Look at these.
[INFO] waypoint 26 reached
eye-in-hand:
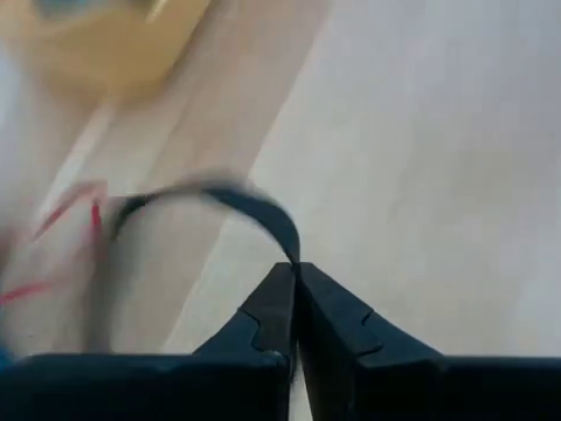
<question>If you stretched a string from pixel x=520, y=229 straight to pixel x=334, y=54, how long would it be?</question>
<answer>About 12.8 cm</answer>
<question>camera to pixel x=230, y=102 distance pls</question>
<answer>About 20.2 cm</answer>
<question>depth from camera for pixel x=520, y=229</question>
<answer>About 18.3 cm</answer>
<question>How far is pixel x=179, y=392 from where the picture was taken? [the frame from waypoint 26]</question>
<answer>About 3.4 cm</answer>
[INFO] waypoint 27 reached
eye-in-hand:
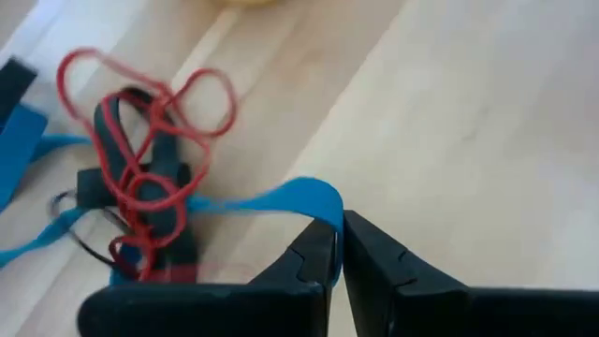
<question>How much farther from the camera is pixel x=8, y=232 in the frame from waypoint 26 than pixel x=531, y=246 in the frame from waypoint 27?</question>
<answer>2.5 cm</answer>
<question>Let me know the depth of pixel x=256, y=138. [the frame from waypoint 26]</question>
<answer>About 19.6 cm</answer>
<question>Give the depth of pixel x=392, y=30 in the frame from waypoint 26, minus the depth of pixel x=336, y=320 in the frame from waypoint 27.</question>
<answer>4.7 cm</answer>
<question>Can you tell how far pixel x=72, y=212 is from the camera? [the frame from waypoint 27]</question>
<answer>About 17.7 cm</answer>
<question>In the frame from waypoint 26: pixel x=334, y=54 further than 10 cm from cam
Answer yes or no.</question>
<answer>Yes</answer>
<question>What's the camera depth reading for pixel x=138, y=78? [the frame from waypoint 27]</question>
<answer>About 18.6 cm</answer>
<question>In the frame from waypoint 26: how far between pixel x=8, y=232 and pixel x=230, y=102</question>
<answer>About 13.4 cm</answer>
